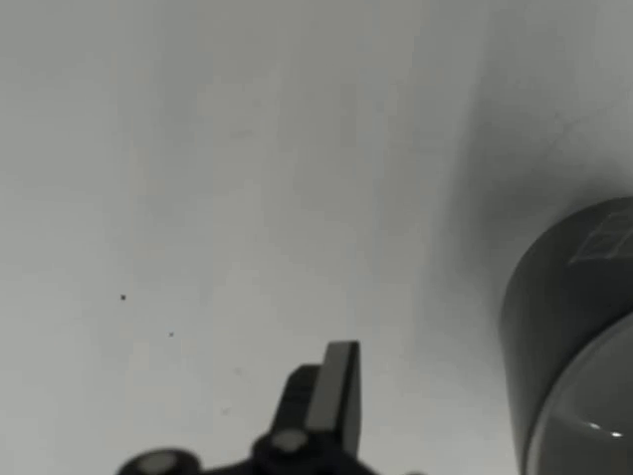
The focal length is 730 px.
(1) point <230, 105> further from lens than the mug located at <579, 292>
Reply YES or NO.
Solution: YES
